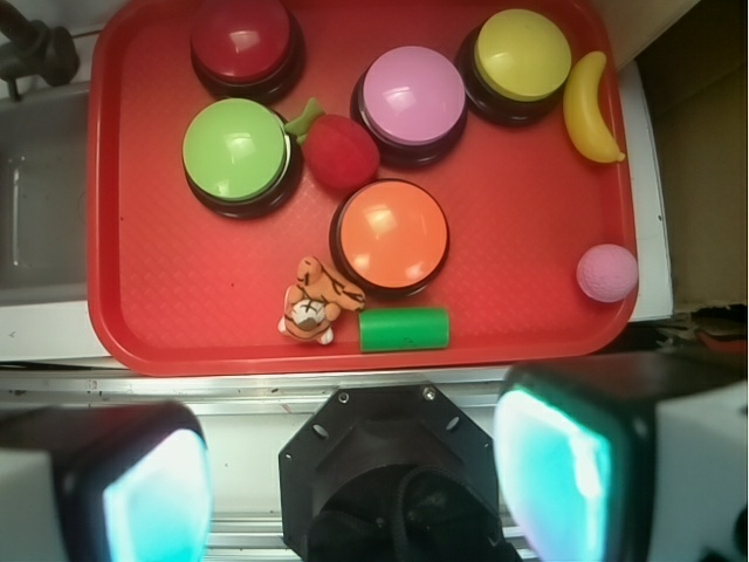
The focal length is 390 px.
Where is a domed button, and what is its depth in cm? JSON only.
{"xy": [410, 96], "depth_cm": 26.9}
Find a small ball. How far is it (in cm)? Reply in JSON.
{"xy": [607, 272], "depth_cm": 26.6}
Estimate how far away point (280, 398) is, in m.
0.287
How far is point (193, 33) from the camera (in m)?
0.276
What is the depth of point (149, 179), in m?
0.296
